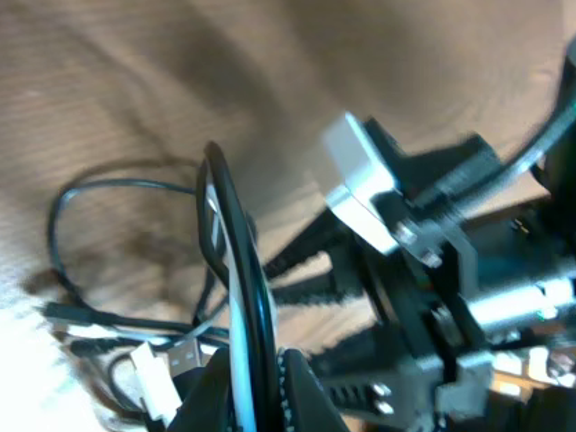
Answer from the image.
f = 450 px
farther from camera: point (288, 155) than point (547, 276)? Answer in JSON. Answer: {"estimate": true}
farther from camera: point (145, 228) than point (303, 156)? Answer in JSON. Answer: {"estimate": false}
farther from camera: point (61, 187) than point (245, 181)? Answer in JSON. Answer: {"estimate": false}
